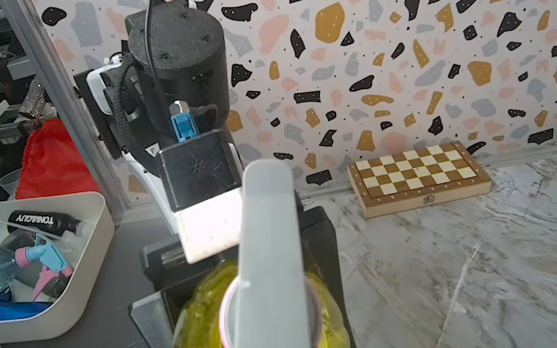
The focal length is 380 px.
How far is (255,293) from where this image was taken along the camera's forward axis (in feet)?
0.28

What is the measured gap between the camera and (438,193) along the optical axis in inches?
28.18

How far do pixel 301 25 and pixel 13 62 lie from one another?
53.8 cm

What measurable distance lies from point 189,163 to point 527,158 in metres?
0.83

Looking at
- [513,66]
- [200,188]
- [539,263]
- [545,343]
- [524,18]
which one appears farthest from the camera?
[513,66]

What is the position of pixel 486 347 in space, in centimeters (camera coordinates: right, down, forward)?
(28.3, 21.9, 53.8)

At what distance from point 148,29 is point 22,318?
1.890 ft

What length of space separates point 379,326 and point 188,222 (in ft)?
1.62

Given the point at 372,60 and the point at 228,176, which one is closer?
the point at 228,176

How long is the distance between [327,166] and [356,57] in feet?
0.77

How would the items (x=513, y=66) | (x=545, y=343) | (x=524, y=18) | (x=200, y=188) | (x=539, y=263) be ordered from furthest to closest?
(x=513, y=66) → (x=524, y=18) → (x=539, y=263) → (x=545, y=343) → (x=200, y=188)

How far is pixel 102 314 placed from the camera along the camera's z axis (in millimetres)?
646

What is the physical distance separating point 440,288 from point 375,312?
0.11 meters

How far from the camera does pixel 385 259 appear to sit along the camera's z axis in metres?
0.66

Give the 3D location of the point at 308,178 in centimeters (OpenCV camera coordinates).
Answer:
(6.6, 0.7, 85.9)

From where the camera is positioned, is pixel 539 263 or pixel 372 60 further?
pixel 372 60

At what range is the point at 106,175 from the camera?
747mm

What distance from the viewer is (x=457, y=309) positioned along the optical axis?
0.58 metres

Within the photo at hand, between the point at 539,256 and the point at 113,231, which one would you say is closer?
the point at 539,256

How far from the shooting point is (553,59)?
0.74 metres

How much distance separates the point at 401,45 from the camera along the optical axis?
69.7cm

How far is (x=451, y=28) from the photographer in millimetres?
686

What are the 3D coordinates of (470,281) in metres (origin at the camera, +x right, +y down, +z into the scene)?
(0.298, 0.155, 0.609)
